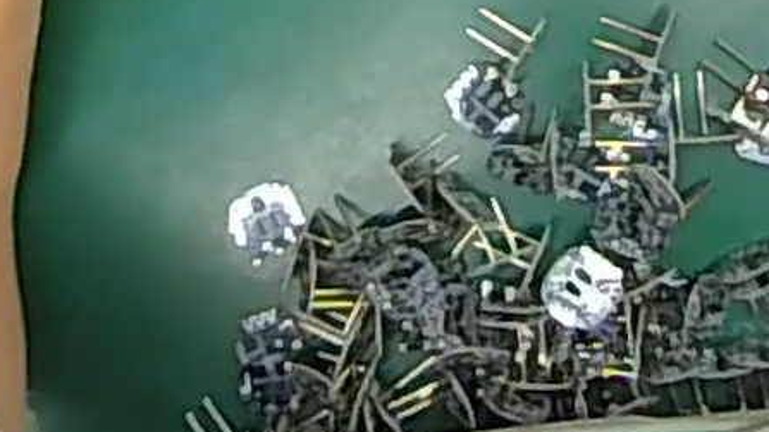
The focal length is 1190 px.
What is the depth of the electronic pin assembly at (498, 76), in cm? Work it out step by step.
Endpoints: (505, 16), (478, 136)
Physical size ≈ 4.0 cm
Size in the image = √((505 − 478)² + (136 − 16)²) = 123 px
Depth = focal length × physical size / size in the image = 1190 × 4.0 / 123 = 38.7 cm
